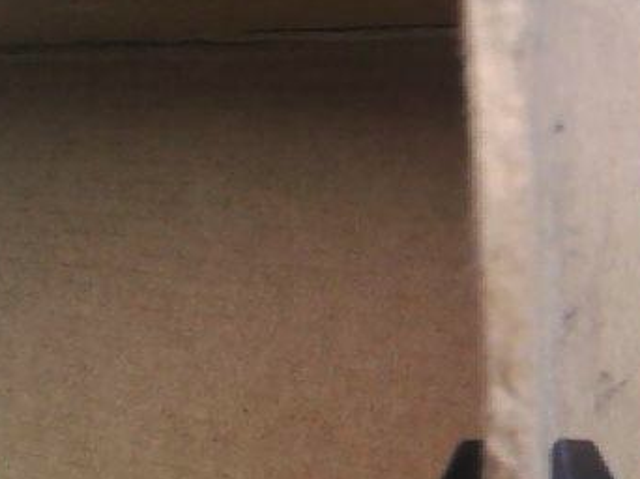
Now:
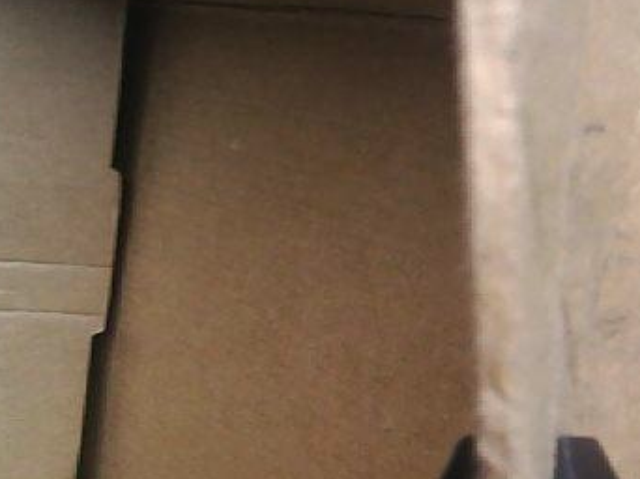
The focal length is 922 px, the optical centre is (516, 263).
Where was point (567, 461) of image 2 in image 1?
on the gripper
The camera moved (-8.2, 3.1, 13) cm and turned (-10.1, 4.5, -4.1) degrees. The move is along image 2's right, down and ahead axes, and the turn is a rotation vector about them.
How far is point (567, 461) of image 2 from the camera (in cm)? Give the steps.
Match in image 1: it moves with the camera, so can't triangulate
Estimated depth ≈ 10.9 cm
